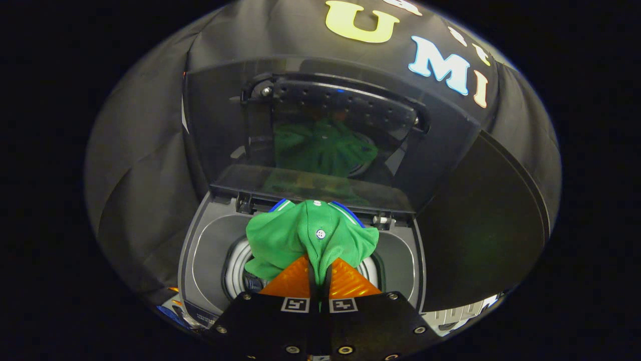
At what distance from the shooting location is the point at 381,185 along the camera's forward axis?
0.749ft

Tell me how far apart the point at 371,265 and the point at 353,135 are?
0.292 metres

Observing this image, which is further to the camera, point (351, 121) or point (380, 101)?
point (351, 121)

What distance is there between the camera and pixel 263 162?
201 millimetres

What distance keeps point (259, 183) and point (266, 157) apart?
0.169ft

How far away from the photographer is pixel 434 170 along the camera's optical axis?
20.0 centimetres

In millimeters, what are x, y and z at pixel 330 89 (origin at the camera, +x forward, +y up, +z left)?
(131, 107, -6)

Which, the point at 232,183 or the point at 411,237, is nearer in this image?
the point at 232,183

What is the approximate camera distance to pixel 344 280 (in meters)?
0.090

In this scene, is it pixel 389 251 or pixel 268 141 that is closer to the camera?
pixel 268 141

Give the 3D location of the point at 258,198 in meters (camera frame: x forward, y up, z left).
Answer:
(0.241, -0.021, 0.103)

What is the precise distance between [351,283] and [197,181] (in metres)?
0.704

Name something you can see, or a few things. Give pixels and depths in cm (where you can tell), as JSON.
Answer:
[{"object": "green shirt", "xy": [310, 238]}, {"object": "dark curved panel", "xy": [481, 220]}, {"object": "grey top-loading washing machine", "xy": [200, 250], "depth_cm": 17.3}]

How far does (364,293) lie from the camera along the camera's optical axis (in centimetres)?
7.4

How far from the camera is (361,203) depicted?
0.838ft

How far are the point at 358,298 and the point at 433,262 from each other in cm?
27.6

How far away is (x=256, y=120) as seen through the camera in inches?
6.28

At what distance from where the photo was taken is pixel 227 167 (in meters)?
0.203
